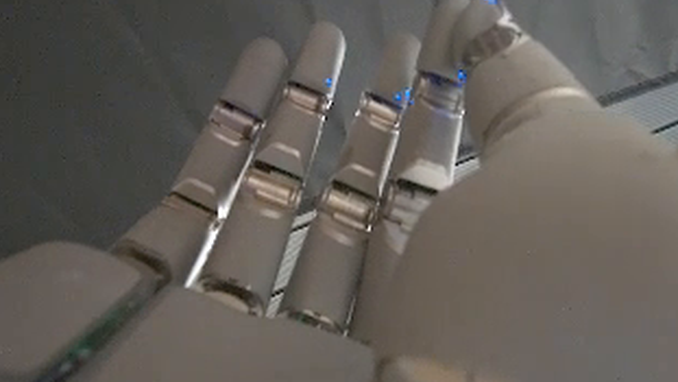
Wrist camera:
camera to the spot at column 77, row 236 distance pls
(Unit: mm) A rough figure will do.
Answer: 738
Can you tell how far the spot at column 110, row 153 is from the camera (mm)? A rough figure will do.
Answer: 650
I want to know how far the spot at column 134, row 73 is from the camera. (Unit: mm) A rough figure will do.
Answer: 577
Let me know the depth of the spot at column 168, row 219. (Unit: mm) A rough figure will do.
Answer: 104
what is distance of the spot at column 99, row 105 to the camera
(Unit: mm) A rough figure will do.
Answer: 595
